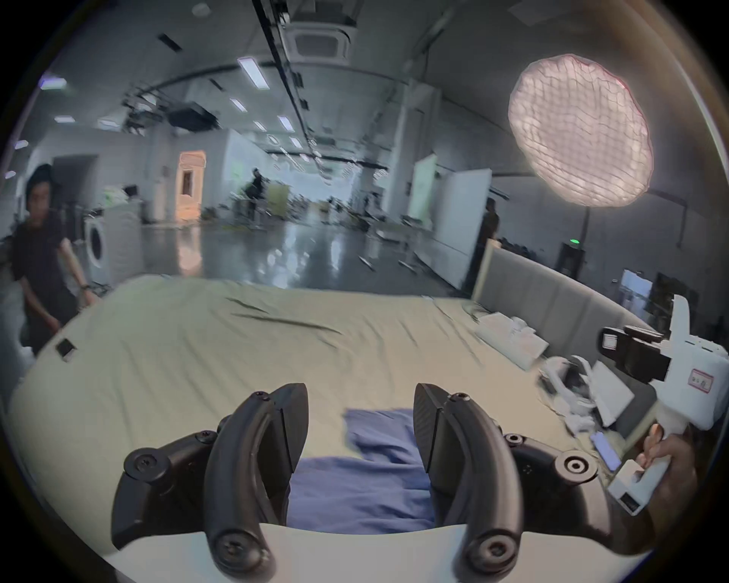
Identify the one closer to the camera: the spot at pixel (x=218, y=310) or the spot at pixel (x=349, y=192).
[A] the spot at pixel (x=218, y=310)
[B] the spot at pixel (x=349, y=192)
Answer: A
How far away from the viewer does the spot at pixel (x=348, y=453) sit?
[A] 134.3 cm
[B] 66.0 cm
[C] 16.0 cm
[D] 32.5 cm
Answer: D
What's the range from the camera to the spot at pixel (x=471, y=421)?
[A] 3.7 cm
[B] 6.0 cm
Answer: B
Give the depth of the spot at pixel (x=400, y=323) relative to the camera.
[A] 83.3 cm
[B] 45.0 cm
Answer: A
What is the distance between the camera and the spot at pixel (x=500, y=261)?
[A] 64.5 cm
[B] 103.2 cm
[C] 40.3 cm
Answer: B
What distance separates the spot at pixel (x=196, y=323) from the camera?
[A] 29.4 cm
[B] 15.6 cm
[C] 55.6 cm
[D] 8.2 cm
Answer: C
